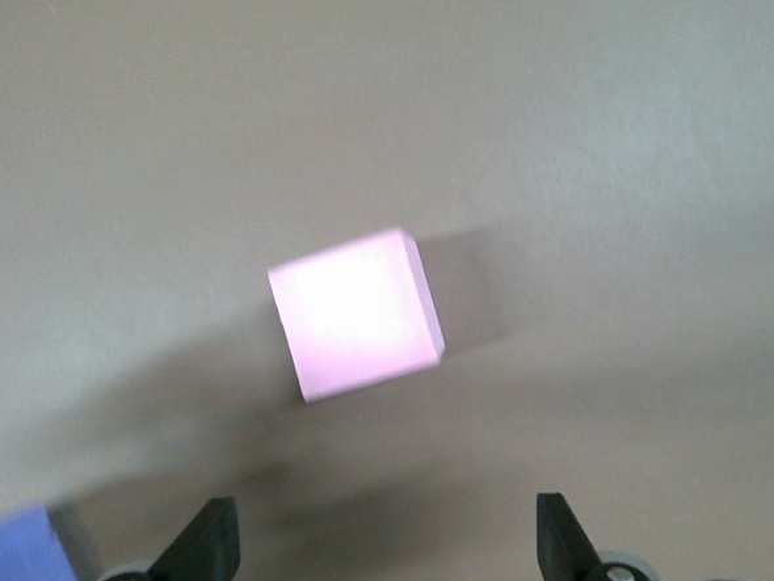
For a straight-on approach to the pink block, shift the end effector 0.02 metres left and 0.06 metres up.
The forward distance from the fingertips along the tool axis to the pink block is 0.06 metres.
